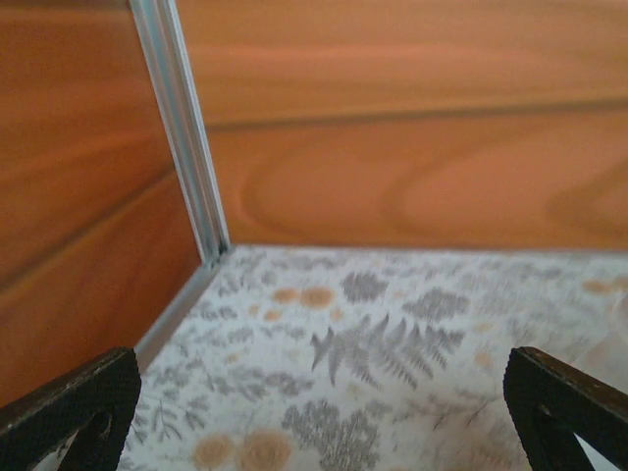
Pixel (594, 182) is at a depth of 48.2cm.
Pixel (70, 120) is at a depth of 37.7cm.
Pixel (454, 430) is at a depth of 29.8cm.
